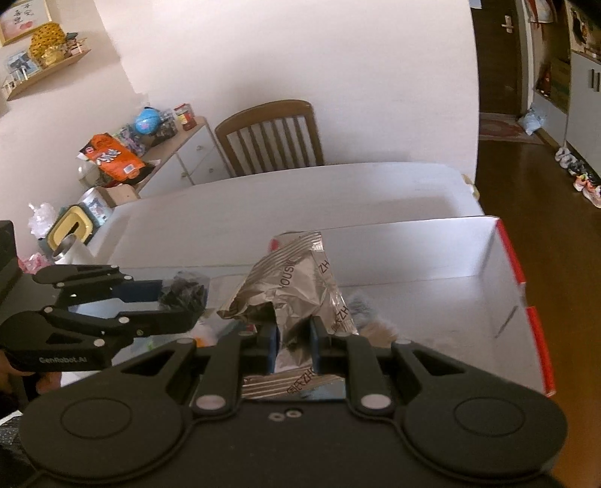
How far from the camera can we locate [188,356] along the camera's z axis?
78 mm

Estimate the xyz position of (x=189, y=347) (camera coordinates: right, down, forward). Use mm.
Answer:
(-33, 29, 82)

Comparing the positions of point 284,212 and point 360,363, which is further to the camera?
point 284,212

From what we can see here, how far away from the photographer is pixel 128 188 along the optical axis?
811mm

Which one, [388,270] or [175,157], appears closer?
[388,270]

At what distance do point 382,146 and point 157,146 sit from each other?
3.393 feet

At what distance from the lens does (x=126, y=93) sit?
1009 millimetres

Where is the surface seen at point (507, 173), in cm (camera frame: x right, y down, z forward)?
(139.3, -54.4, 136.1)

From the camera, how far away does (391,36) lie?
720mm

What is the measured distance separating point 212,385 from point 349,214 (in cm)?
48.6

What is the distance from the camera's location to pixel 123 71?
94.3 cm

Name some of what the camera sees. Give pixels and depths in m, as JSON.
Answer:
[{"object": "creased silver foil packet", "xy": [293, 285], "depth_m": 0.126}, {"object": "wooden chair", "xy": [271, 138], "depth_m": 1.147}]

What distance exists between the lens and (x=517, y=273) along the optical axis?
0.23 metres

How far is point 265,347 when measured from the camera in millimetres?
96

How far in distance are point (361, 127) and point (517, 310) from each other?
1.01 m

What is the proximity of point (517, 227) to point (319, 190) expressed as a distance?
4.055 feet

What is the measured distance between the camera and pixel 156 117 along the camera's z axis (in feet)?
3.65

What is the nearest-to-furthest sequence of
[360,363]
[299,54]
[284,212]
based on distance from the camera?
1. [360,363]
2. [284,212]
3. [299,54]
